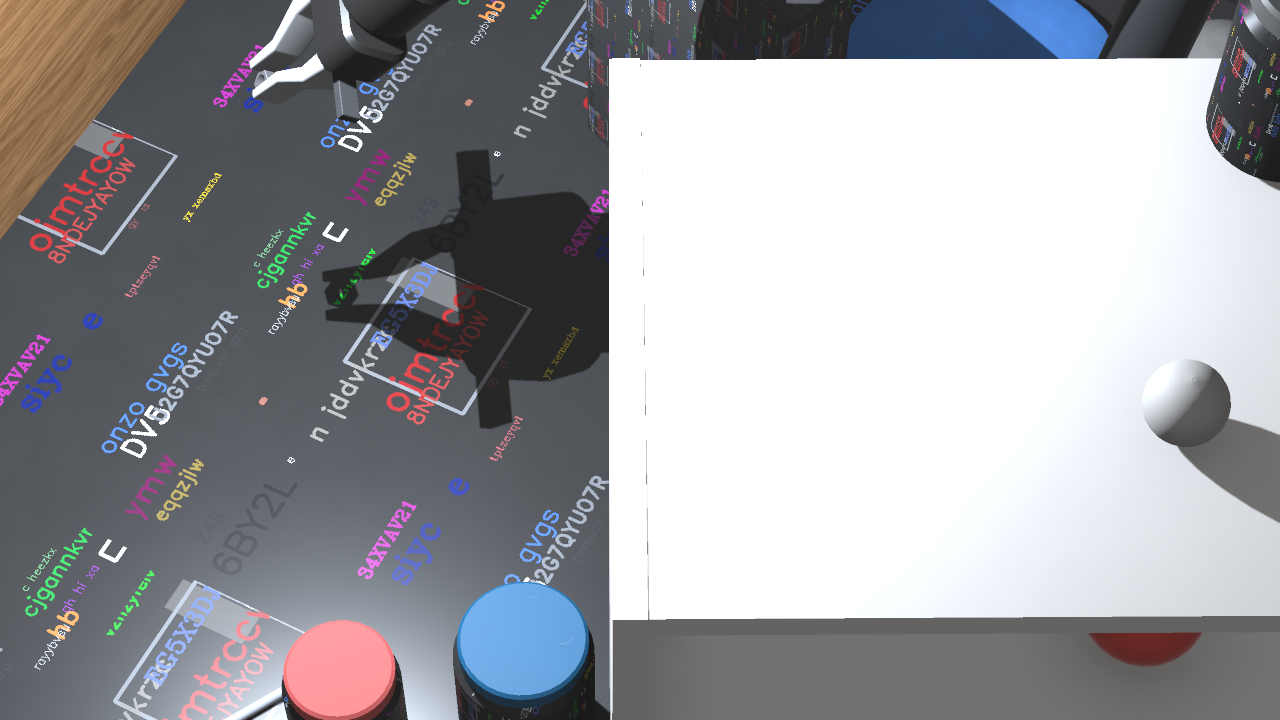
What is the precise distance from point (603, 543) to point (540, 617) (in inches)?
6.68

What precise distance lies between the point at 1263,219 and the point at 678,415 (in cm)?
30.6

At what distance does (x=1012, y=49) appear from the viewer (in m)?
2.012

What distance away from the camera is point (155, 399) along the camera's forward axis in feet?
6.062

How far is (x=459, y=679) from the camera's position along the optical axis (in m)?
1.628

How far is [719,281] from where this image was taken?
131.8cm

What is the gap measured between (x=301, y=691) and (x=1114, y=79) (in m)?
0.577

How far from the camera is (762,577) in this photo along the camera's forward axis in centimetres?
123.2

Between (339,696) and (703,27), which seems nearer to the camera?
(339,696)

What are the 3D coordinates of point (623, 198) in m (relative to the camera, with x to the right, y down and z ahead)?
(-0.008, -0.078, 1.343)

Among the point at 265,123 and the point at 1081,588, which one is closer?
the point at 1081,588

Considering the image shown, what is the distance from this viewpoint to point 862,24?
200.4cm

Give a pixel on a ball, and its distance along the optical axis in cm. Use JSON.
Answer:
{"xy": [1186, 403], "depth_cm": 124.0}

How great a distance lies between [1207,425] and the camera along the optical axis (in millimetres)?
1244

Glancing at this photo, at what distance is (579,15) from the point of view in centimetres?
203.1

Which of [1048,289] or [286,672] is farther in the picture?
[286,672]

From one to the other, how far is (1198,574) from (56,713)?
0.792m

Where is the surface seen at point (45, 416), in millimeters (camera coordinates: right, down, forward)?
(-395, 38, 1840)
